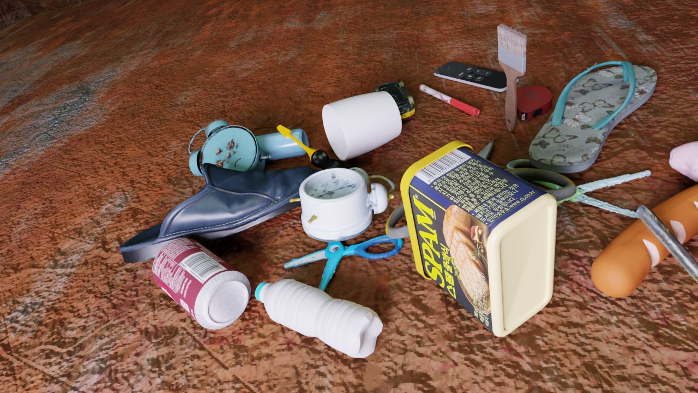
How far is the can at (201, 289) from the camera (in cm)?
53.1
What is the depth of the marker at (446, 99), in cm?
76.6
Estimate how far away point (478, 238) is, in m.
0.391
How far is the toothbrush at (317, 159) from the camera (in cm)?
67.1
